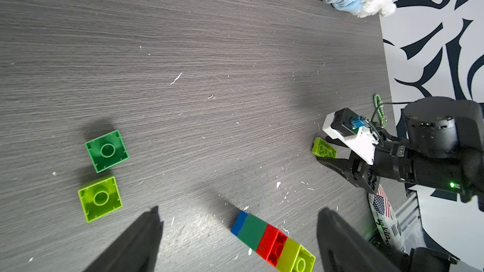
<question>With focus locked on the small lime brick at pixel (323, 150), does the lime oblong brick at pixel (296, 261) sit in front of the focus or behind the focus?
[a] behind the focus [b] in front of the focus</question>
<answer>b</answer>
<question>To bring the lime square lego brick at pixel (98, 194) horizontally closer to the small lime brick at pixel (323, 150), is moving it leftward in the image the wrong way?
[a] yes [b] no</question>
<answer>a</answer>
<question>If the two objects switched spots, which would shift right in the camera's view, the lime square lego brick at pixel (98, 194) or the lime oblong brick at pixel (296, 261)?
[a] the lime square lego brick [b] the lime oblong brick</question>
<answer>a</answer>
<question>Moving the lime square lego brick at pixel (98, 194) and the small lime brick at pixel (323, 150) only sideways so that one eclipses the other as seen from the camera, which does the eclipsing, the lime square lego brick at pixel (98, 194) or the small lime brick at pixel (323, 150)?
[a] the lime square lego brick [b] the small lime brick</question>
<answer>a</answer>
